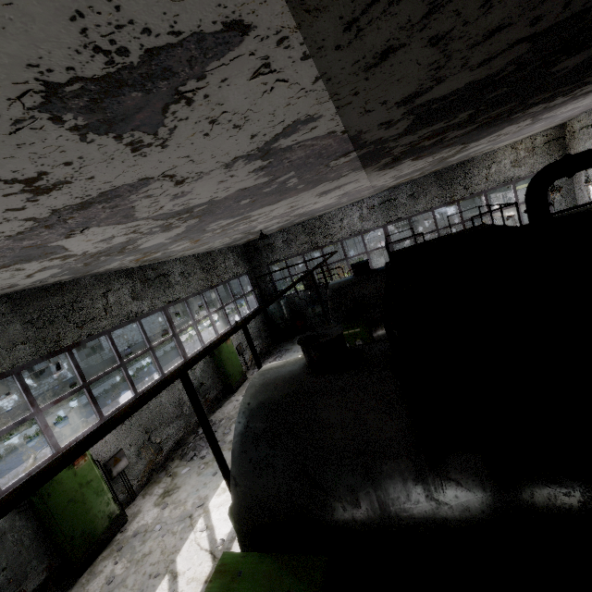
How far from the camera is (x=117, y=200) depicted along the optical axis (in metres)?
3.77

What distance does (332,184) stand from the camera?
8.39 meters

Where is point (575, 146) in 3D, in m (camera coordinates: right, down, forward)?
(12.98, -6.93, 13.73)

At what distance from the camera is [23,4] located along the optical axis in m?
1.21

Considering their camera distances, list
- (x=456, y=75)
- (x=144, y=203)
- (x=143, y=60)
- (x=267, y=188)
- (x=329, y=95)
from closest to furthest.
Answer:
(x=143, y=60)
(x=329, y=95)
(x=456, y=75)
(x=144, y=203)
(x=267, y=188)

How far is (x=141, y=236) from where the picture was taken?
6.39 meters

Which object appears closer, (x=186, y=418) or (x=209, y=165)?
(x=209, y=165)

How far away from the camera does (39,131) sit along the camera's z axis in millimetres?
1996

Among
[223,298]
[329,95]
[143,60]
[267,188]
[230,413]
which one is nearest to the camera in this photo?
[143,60]

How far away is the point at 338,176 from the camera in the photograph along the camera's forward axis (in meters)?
7.42

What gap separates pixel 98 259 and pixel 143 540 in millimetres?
7104

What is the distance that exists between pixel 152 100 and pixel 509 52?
401 cm

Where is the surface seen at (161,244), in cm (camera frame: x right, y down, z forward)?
(-381, -145, 838)

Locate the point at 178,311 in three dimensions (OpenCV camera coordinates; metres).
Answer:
(-24.06, 3.11, 60.38)

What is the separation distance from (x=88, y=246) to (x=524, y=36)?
7082 millimetres

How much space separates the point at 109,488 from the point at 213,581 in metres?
7.06

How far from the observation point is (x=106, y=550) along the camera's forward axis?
7500mm

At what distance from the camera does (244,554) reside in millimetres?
3451

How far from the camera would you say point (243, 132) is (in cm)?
310

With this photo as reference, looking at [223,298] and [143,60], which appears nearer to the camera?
[143,60]

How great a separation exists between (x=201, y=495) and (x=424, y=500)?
7402 millimetres

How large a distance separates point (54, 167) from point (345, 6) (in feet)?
8.35
